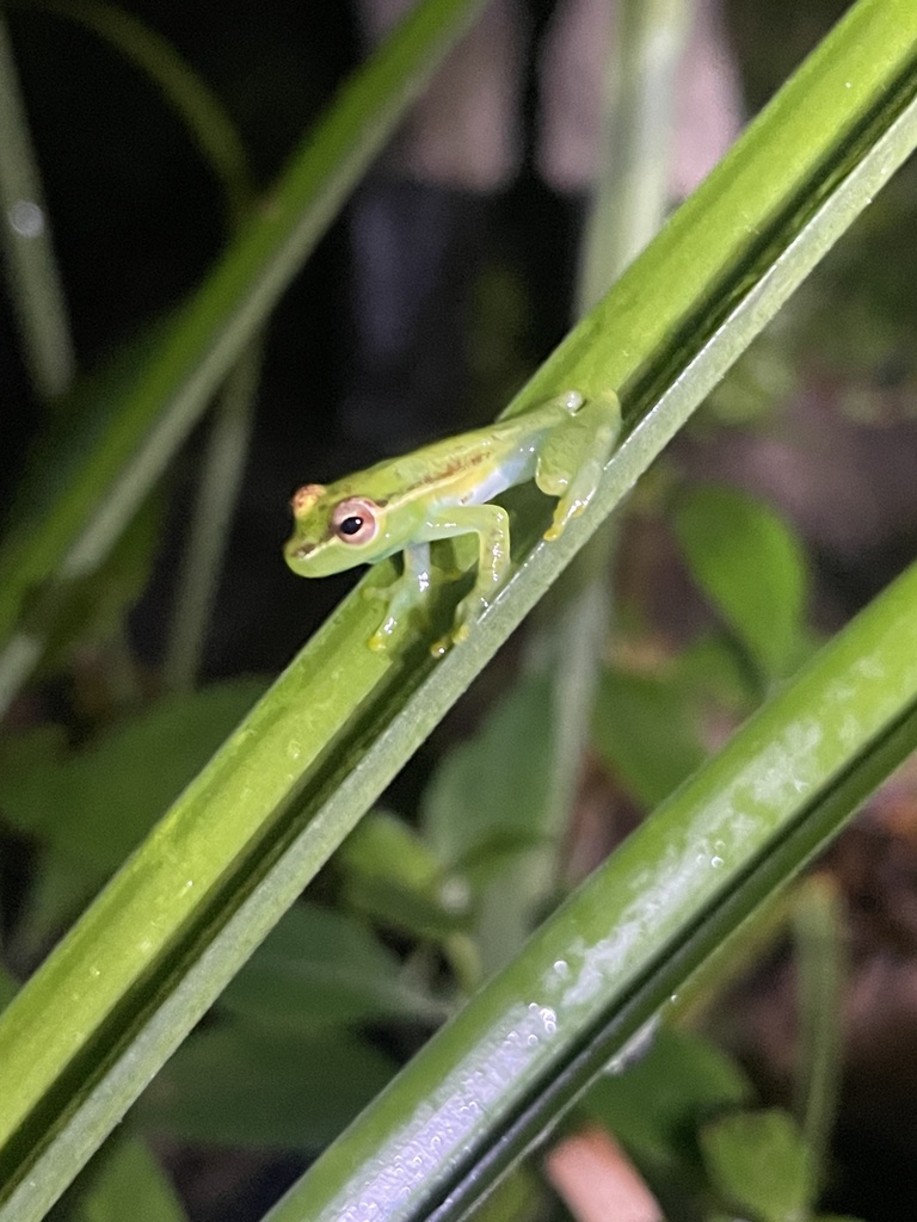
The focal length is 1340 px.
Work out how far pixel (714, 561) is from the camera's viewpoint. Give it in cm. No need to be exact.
12 centimetres.
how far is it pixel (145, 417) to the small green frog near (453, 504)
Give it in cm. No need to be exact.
4 centimetres.
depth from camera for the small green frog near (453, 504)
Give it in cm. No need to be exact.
9 centimetres.
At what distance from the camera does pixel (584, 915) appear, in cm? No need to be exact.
7 centimetres.
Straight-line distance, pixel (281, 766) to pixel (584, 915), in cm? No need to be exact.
2 centimetres.
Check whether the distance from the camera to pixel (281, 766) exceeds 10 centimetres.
No.
